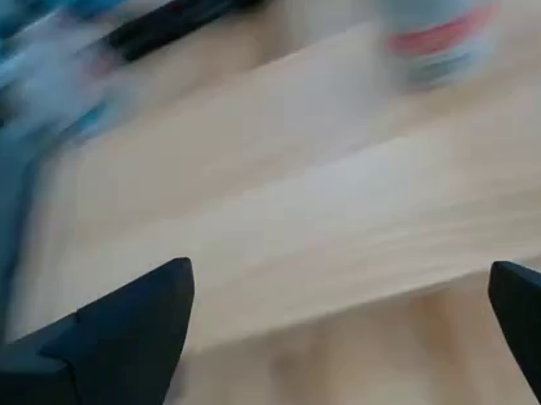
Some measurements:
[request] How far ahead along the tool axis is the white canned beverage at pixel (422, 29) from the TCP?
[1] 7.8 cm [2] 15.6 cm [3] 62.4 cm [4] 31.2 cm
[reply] [2] 15.6 cm
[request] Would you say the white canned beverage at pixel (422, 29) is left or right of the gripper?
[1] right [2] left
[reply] [1] right
